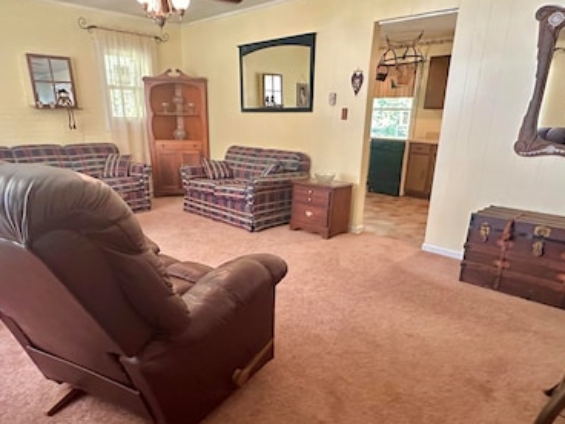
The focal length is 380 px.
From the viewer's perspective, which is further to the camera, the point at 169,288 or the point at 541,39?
the point at 541,39

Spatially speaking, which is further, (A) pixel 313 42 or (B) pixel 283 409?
(A) pixel 313 42

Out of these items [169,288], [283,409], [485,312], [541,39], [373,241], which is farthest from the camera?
[373,241]

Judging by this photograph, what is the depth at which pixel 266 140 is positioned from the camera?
524 cm

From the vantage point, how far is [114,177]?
16.3ft

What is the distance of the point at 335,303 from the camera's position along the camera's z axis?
8.53 ft

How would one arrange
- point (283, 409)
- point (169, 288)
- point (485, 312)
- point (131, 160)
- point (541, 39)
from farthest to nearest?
point (131, 160), point (541, 39), point (485, 312), point (283, 409), point (169, 288)

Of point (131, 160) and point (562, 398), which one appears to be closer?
point (562, 398)

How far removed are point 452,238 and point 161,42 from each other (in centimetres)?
491

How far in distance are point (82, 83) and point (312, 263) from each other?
4.07 metres

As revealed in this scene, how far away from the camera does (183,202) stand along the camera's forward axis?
5.37m

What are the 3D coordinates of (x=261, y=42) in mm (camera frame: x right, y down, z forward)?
(-266, -2046, 4985)

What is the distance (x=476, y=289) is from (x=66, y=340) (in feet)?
9.11

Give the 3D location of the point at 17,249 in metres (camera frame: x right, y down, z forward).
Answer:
(-0.61, 0.09, 0.86)

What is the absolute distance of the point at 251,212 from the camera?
4149 mm

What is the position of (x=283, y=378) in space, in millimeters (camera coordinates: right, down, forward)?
(1, 830, 1792)

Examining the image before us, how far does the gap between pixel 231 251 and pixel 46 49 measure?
11.8ft

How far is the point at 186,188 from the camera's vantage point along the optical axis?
4939 mm

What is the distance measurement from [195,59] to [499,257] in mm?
4926

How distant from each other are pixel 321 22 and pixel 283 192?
185cm

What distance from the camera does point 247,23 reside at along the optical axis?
5.09 metres

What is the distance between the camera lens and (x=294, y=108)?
4.84 m

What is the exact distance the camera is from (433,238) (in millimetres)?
3730
